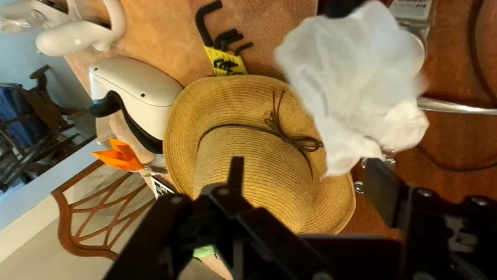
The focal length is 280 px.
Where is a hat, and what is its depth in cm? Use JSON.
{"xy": [252, 163], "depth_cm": 34.7}
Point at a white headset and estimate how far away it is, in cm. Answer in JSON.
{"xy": [135, 85], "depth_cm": 42.5}
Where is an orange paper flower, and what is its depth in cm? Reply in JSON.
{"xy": [118, 155], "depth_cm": 46.3}
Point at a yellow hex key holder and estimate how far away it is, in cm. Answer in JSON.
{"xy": [225, 60], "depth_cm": 39.3}
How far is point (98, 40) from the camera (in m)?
0.45
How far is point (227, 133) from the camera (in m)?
0.38
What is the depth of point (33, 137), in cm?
224.2
